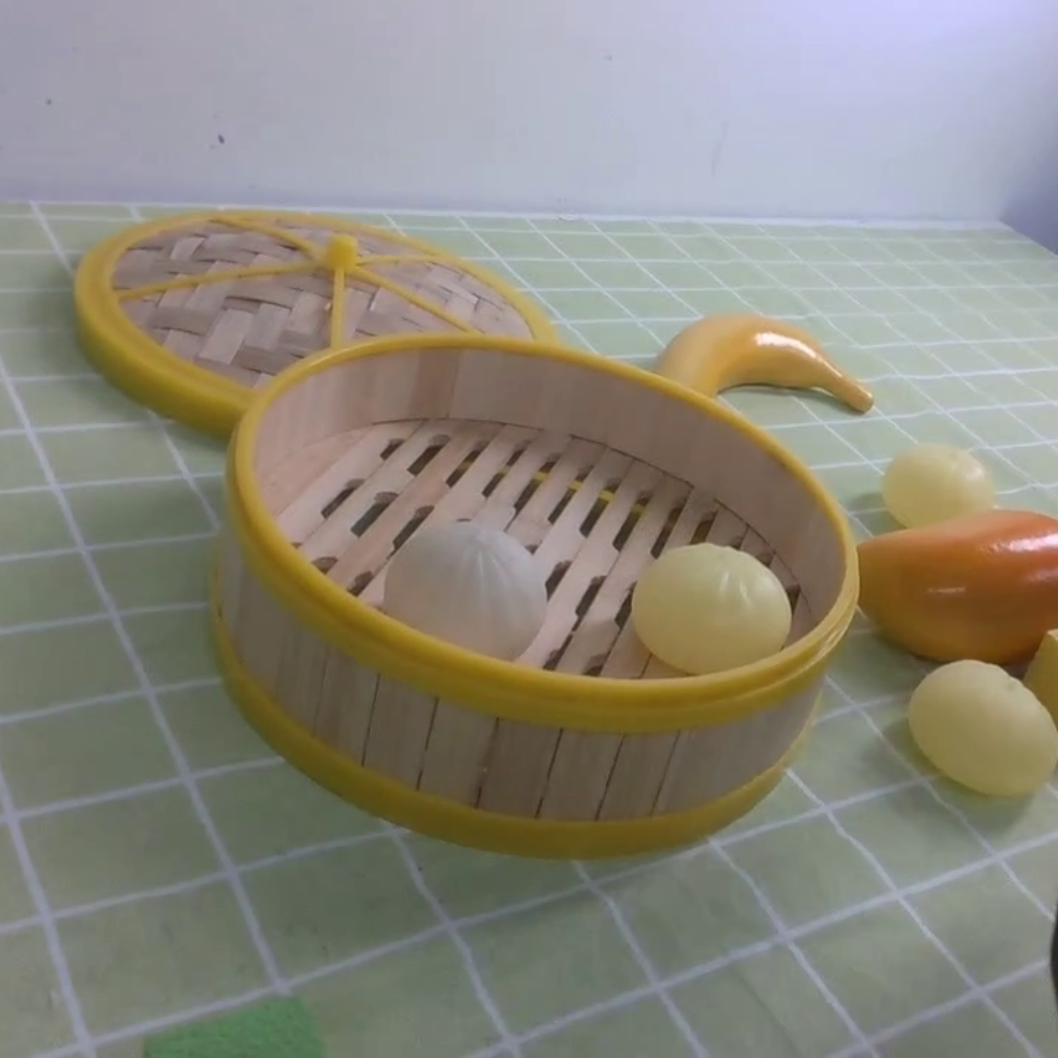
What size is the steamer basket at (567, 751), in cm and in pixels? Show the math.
Actual size: about 19.4 cm
Opposite edges: (221, 535), (829, 661)
Apparent size = sqrt((829 - 221)^2 + (661 - 535)^2) = 621 px
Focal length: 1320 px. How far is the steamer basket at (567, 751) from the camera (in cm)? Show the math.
Depth = focal length * actual size / apparent size = 1320 * 19.4 / 621 = 41.2 cm
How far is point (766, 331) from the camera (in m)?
0.70
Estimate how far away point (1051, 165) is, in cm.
114.0
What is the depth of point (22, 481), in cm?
48.4
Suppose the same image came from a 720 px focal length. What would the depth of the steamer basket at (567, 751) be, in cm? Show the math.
Depth = focal length * actual size / apparent size = 720 * 19.4 / 621 = 22.5 cm
